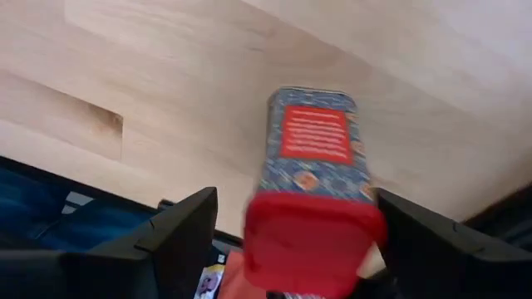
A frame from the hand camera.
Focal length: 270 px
[request] Up or down from the gripper's aim in the wrist cam: how far to the red block at (x=314, y=237) in cm?
[reply] 0.5 centimetres down
[request] The red block at (x=314, y=237), left or right of the fingertips, and how much in cm?
[reply] 0.6 centimetres right
[request] Give me the depth of the red block at (x=314, y=237). [cm]
[reply] 9.2 centimetres
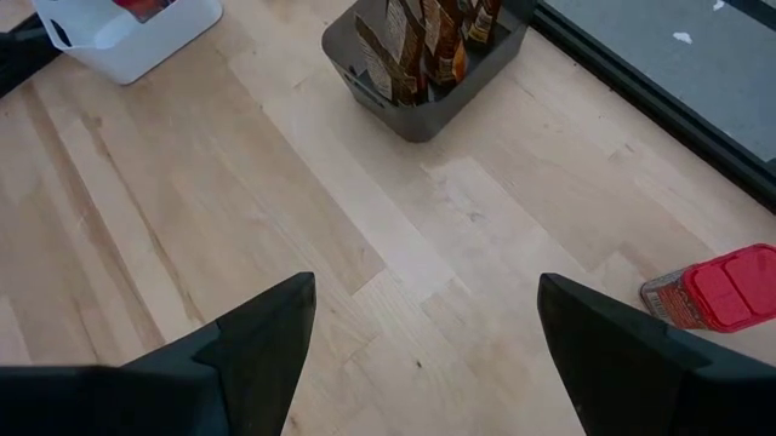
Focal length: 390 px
[request] Up or down from the gripper's aim in the wrist cam: how far to the red-lidded container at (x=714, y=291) in cm?
[reply] 8.4 centimetres down
[request] The red-lidded container, left or right of the fingertips, and how much in cm?
[reply] 21.3 centimetres right
[request] Give me the depth of the red-lidded container. [cm]
[reply] 26.8 centimetres
